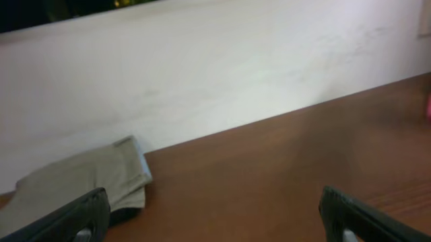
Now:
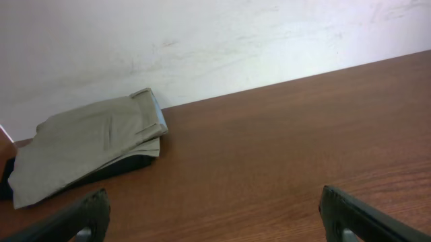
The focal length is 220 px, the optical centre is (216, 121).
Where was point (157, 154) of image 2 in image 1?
[142, 205]
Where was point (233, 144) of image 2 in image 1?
[214, 189]
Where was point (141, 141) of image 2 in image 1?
[126, 194]
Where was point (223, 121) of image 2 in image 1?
[204, 164]
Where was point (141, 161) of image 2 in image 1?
[127, 214]
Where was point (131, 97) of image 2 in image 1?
[115, 146]
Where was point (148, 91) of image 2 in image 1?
[131, 138]
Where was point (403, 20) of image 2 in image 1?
[352, 65]
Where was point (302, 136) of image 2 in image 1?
[276, 177]
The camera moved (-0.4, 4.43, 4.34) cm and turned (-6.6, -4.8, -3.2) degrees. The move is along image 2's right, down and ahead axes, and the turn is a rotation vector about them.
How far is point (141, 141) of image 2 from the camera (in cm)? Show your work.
Same point in image 1: (126, 194)
Lens distortion: small
Corrected for the turn = (126, 194) rotated by (6.6, 4.8, 3.2) degrees = (146, 161)
Parallax in y = 161 - 141 = 20 px
Pixels from centre = 161 - 121 = 40 px
Depth = (focal length · move down - pixels from centre · move ahead) / parallax = (220 · 4.43 - 40 · 4.34) / 20 = (974.6 - 173.6) / 20 = 801 / 20 = 40.0 cm
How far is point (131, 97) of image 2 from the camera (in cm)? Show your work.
Same point in image 1: (115, 146)
Lens distortion: small
Corrected for the turn = (115, 146) rotated by (6.6, 4.8, 3.2) degrees = (136, 115)
Parallax in y = 115 - 97 = 18 px
Pixels from centre = 115 - 121 = -6 px
Depth = (focal length · move down - pixels from centre · move ahead) / parallax = (220 · 4.43 - (-6) · 4.34) / 18 = (974.6 - (-26.04)) / 18 = 1000.64 / 18 = 55.6 cm
